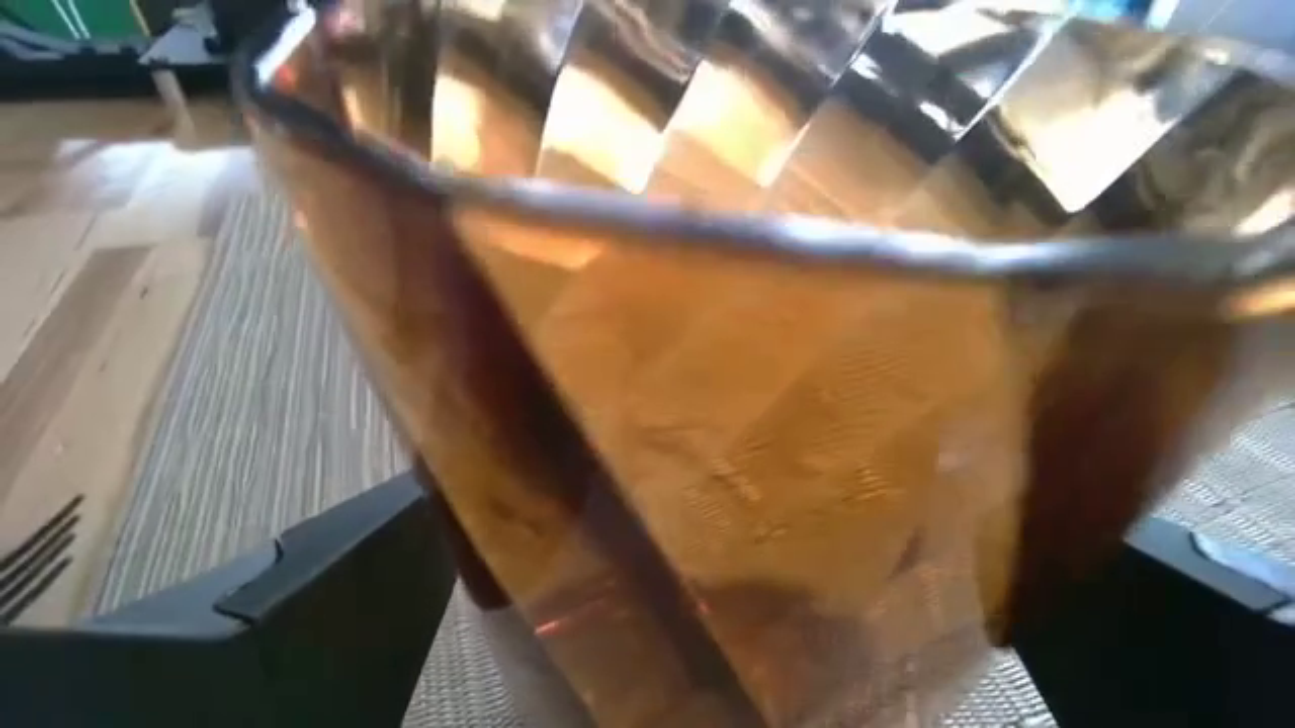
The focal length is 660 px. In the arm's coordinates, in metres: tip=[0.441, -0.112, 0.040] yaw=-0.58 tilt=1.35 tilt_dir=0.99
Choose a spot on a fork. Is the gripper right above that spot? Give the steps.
Fork: pixel (33, 565)
Spot straight below the gripper: (704, 653)
Gap right in the image ~ -0.149 m
Gap up in the image ~ 0.016 m
Image right, in the arm's axes = (cos(yaw), sin(yaw)) = (cos(-0.58), sin(-0.58)) = (0.836, -0.548)
Image up, in the arm's axes = (-sin(yaw), cos(yaw)) = (0.548, 0.836)
Move = gap right * image right + gap up * image up = -0.149 * (0.836, -0.548) + 0.016 * (0.548, 0.836) = (-0.116, 0.095) m
New position = tip + move = (0.441, -0.112) + (-0.116, 0.095) = (0.325, -0.017) m
Length of the move = sqrt((-0.116)**2 + 0.095**2) = 0.150 m
Lined up (within 0.02 m)? 0.150 >= 0.02, so no
